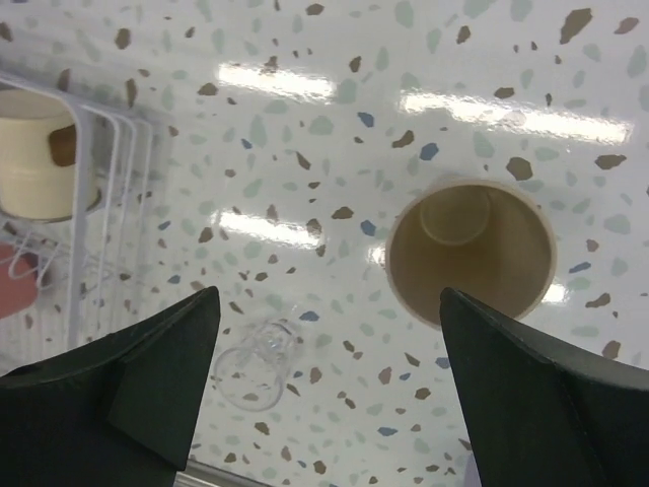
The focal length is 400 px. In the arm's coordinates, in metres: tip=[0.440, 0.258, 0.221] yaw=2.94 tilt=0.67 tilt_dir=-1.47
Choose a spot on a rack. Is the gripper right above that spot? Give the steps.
Rack: at (71, 319)
Spot straight below the gripper: (386, 215)
Gap right in the picture ≈ -0.237 m
Gap up in the picture ≈ -0.075 m
Picture right, in the arm's axes = (cos(yaw), sin(yaw)) = (cos(2.94), sin(2.94)) = (-0.980, 0.200)
Picture up, in the arm's axes = (-sin(yaw), cos(yaw)) = (-0.200, -0.980)
Move = gap right × picture right + gap up × picture up = -0.237 × (-0.980, 0.200) + (-0.075) × (-0.200, -0.980) = (0.247, 0.026) m
Target = tip + move = (0.440, 0.258) + (0.247, 0.026) = (0.687, 0.284) m
Length of the move = √(0.247² + 0.026²) = 0.248 m
Lined up (within 0.02 m)? 0.248 ≥ 0.02, so no
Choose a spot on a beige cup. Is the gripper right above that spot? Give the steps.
Beige cup: at (474, 235)
Spot straight below the gripper: (386, 215)
Gap right in the picture ≈ 0.073 m
Gap up in the picture ≈ -0.015 m
Picture right, in the arm's axes = (cos(yaw), sin(yaw)) = (cos(2.94), sin(2.94)) = (-0.980, 0.200)
Picture up, in the arm's axes = (-sin(yaw), cos(yaw)) = (-0.200, -0.980)
Move = gap right × picture right + gap up × picture up = 0.073 × (-0.980, 0.200) + (-0.015) × (-0.200, -0.980) = (-0.069, 0.029) m
Target = tip + move = (0.440, 0.258) + (-0.069, 0.029) = (0.371, 0.287) m
Length of the move = √((-0.069)² + 0.029²) = 0.075 m
Lined up (within 0.02 m)? 0.075 ≥ 0.02, so no
